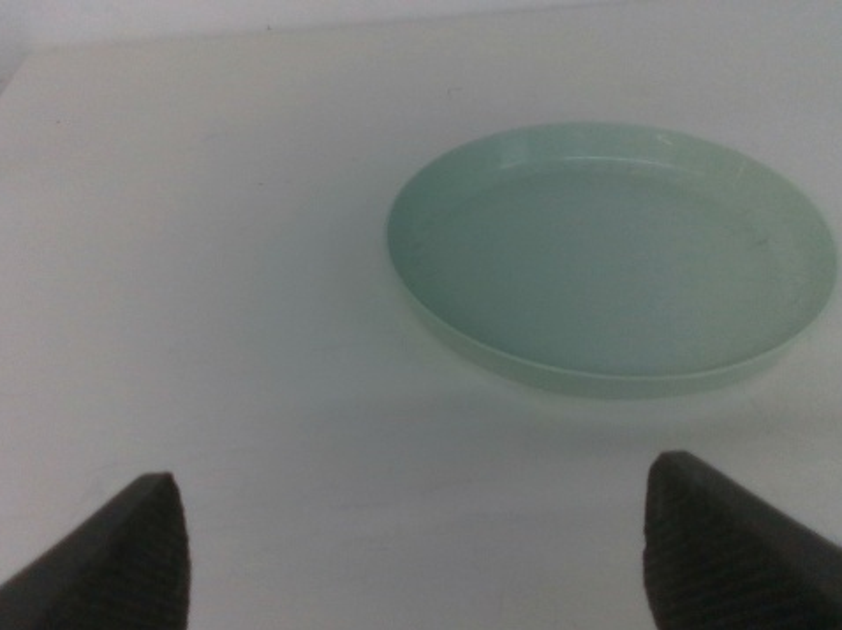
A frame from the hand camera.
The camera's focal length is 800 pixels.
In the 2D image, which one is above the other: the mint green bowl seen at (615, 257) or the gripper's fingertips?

The mint green bowl seen at (615, 257).

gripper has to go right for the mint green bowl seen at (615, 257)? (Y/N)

Y.

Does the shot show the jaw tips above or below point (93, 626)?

Above.

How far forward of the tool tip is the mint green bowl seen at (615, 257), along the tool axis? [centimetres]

24.4

